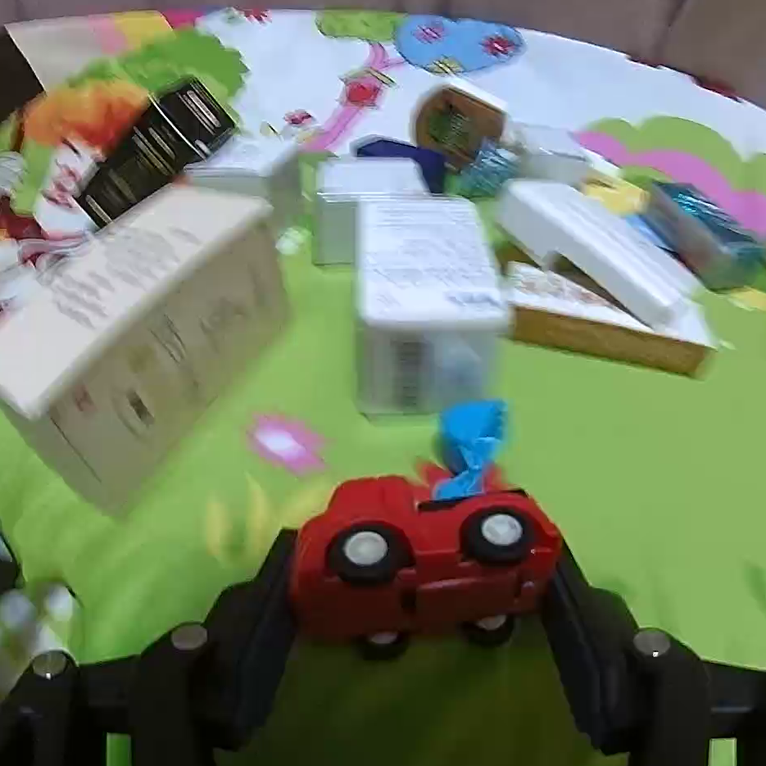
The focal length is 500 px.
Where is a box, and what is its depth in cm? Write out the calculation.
Position in the image: (424, 284)
Edge pixels: (356, 306), (507, 301)
Size in pixels = √((507 - 356)² + (306 - 301)²) = 151 px
True size ≈ 3.9 cm
Depth = focal length · true size / size in pixels = 500 · 3.9 / 151 = 12.9 cm
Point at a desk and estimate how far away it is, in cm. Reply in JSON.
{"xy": [702, 540], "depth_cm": 13.0}
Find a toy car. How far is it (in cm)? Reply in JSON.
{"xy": [424, 564], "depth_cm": 9.1}
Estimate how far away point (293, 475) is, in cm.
14.0
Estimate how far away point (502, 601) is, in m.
0.098
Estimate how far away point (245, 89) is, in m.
0.294
